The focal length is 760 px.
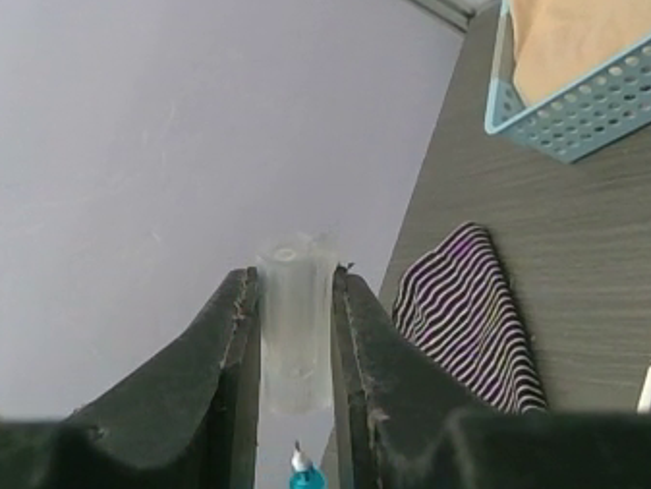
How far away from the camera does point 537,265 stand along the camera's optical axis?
65.3 cm

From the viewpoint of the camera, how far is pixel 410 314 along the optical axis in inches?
29.87

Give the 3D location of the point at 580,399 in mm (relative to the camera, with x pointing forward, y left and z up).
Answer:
(550, -180, -109)

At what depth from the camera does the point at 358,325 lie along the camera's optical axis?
11.1cm

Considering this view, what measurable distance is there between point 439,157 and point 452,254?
193 mm

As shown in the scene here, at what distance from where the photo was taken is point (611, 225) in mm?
592

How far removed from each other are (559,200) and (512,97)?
0.320 ft

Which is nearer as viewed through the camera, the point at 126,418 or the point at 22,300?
the point at 126,418

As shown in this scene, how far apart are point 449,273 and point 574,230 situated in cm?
14.1

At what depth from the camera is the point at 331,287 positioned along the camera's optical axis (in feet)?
0.480

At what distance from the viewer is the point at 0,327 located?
787 mm

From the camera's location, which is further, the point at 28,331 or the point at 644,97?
the point at 28,331

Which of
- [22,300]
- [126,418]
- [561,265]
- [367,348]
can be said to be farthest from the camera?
[22,300]

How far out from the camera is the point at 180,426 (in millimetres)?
74

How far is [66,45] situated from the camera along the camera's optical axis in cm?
82.3

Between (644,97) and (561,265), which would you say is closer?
(644,97)

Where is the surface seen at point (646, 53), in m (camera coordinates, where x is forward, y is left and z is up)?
(0.521, -0.222, 0.132)

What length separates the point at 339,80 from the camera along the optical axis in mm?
950

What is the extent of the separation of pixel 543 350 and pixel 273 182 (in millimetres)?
416

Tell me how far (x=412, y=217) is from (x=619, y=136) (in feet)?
1.037

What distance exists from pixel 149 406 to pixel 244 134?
0.834 metres

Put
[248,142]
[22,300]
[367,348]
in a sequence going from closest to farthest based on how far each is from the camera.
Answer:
[367,348]
[22,300]
[248,142]

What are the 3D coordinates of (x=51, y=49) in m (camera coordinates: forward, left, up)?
(0.816, 0.304, 0.216)
